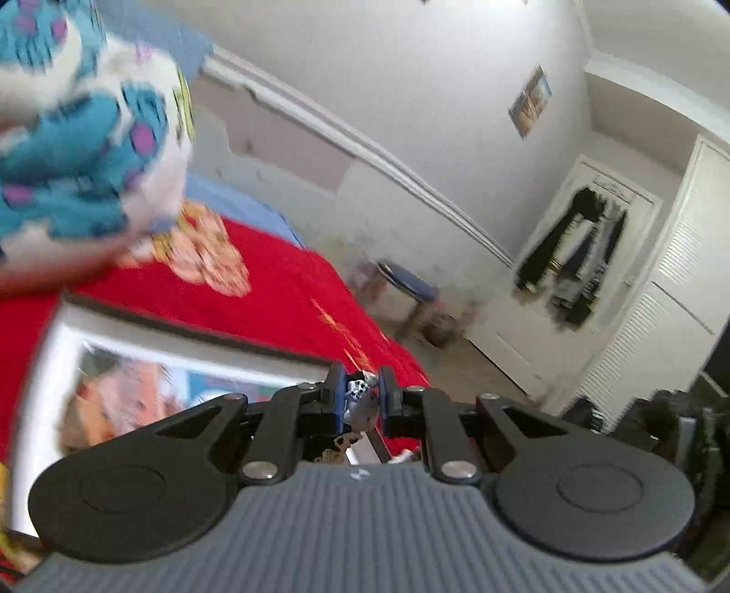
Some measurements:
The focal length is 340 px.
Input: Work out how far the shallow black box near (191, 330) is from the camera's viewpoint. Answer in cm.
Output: about 30 cm
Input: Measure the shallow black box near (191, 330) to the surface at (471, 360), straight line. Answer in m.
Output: about 2.56 m
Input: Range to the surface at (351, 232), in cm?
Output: about 154 cm
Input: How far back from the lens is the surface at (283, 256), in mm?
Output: about 685 mm
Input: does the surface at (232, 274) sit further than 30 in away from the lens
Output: no
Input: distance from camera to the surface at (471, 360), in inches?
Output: about 102 in
